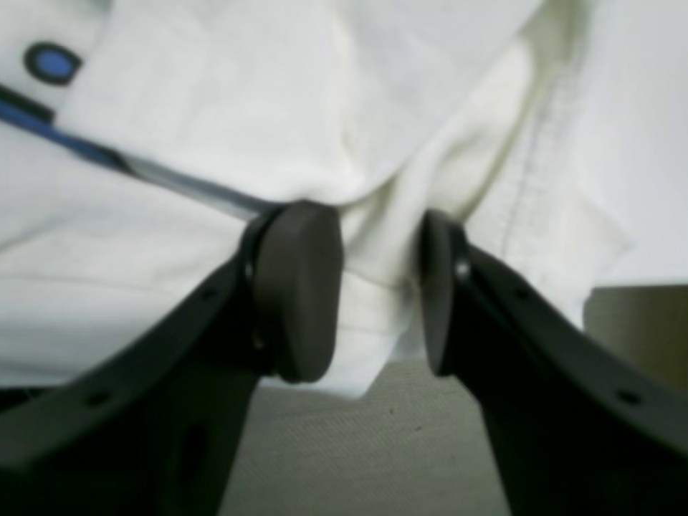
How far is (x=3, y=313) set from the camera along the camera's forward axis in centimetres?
10.5

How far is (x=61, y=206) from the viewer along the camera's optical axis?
103 millimetres

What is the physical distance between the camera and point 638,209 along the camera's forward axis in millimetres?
129

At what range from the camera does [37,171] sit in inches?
3.99

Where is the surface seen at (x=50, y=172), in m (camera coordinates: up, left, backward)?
(0.021, 0.073, -0.102)

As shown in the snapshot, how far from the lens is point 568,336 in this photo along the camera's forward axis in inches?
2.54

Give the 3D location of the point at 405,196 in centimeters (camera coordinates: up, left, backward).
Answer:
(1.7, -1.7, -10.6)

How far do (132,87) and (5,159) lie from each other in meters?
0.036

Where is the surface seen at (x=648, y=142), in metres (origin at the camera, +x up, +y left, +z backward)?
(0.039, -0.104, -0.127)

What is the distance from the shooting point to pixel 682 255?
14.0cm

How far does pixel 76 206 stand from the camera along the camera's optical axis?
0.102 m

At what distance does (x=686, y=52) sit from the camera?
126 millimetres

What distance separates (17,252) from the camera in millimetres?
107
